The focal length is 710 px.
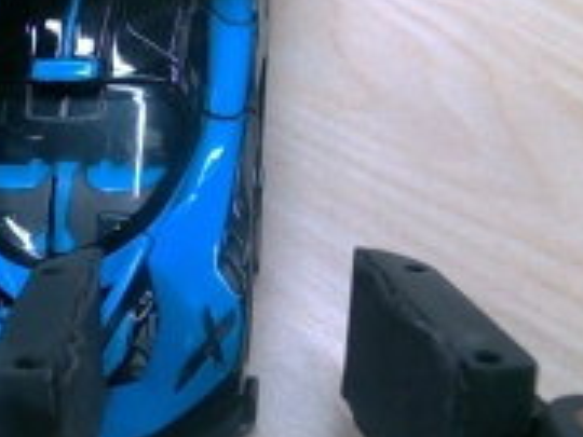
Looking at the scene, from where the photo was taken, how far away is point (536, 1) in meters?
0.17

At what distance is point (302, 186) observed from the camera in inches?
5.75

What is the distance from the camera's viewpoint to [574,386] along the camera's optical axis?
12.6 cm

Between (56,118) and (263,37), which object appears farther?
(263,37)

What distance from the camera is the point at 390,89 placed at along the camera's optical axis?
16.0cm

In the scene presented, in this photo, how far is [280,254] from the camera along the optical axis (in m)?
0.14

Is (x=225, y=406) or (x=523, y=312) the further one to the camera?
(x=523, y=312)

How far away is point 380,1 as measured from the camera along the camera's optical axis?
175mm

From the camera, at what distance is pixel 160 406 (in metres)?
0.11

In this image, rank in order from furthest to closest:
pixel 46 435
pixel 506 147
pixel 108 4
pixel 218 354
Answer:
1. pixel 506 147
2. pixel 108 4
3. pixel 218 354
4. pixel 46 435

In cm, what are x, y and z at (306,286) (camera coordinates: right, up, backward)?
(0.2, -1.3, -13.4)

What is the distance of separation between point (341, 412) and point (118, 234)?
0.159 feet

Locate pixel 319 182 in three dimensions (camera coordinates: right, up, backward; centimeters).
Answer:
(0.5, 0.7, -14.7)

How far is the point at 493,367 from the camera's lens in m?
0.07

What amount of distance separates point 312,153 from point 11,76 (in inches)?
2.45

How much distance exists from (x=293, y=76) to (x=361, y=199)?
0.116 feet

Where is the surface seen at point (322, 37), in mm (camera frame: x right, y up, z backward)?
(6, 41, -168)

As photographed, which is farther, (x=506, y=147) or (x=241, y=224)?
(x=506, y=147)

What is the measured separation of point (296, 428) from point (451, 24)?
10.0 cm

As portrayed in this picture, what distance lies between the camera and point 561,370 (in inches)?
5.01

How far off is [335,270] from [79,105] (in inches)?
2.21

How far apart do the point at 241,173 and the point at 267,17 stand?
5.1 centimetres

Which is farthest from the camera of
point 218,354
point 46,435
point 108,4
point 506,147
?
point 506,147
